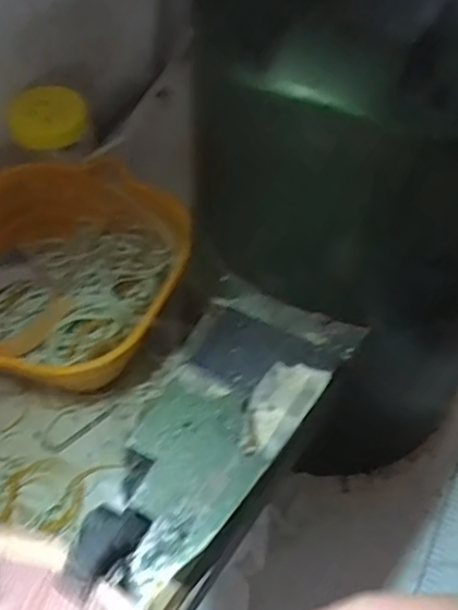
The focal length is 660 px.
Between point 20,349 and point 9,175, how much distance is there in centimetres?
18.2

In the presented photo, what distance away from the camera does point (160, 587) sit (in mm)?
279

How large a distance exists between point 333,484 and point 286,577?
8.1 cm

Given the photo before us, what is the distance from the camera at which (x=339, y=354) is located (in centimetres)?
35.1

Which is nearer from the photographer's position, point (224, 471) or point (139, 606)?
point (139, 606)

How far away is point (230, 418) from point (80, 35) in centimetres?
47.5

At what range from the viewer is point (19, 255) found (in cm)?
57.9

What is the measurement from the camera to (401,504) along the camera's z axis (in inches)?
19.27

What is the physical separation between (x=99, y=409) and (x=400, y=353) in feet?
0.801

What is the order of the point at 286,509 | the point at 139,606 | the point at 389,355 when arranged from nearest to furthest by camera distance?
1. the point at 139,606
2. the point at 286,509
3. the point at 389,355

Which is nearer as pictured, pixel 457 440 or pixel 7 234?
pixel 457 440

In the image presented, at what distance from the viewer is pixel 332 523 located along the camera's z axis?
0.476 meters

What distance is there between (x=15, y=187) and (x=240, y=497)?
15.95 inches

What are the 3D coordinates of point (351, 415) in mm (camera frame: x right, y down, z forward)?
(107, 97, 571)

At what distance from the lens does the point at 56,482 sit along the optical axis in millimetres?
494

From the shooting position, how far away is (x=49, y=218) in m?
0.606

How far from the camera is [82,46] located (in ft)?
2.154

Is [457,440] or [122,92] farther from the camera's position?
[122,92]

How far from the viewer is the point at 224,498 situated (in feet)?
1.001

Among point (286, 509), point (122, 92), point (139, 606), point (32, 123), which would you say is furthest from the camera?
point (122, 92)

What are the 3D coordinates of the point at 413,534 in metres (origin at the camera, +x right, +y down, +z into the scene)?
(0.135, 0.168, 0.476)

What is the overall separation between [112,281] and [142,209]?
87mm

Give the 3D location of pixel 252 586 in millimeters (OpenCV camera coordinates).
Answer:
(16, 193, 445)
